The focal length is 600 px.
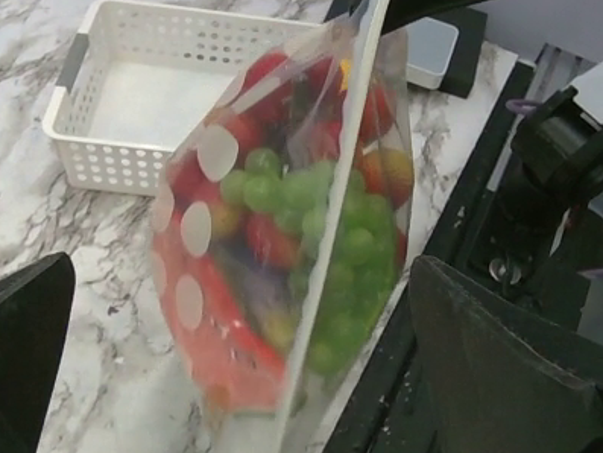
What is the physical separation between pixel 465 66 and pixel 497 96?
6.1 centimetres

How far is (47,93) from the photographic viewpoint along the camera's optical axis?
0.640 metres

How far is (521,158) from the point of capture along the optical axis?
0.558 m

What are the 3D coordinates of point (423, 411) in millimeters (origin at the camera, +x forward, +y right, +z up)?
(508, 100, -152)

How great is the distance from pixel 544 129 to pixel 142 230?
37.7cm

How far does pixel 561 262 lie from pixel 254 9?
48.9cm

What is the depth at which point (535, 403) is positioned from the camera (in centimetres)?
8.4

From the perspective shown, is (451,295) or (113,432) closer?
(451,295)

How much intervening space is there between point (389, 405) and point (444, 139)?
32.5 centimetres

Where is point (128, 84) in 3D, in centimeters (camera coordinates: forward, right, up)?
(66.3, -19.8, 16.2)

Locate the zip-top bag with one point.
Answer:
(293, 234)

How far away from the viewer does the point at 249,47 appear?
0.664 metres

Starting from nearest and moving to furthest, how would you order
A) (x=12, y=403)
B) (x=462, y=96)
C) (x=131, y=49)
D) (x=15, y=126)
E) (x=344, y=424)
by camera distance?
(x=12, y=403), (x=344, y=424), (x=15, y=126), (x=131, y=49), (x=462, y=96)

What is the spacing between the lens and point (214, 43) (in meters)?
0.659

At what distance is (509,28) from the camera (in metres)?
0.825

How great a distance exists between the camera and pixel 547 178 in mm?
537

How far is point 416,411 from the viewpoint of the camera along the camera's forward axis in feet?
1.663

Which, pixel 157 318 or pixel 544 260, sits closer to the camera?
pixel 157 318
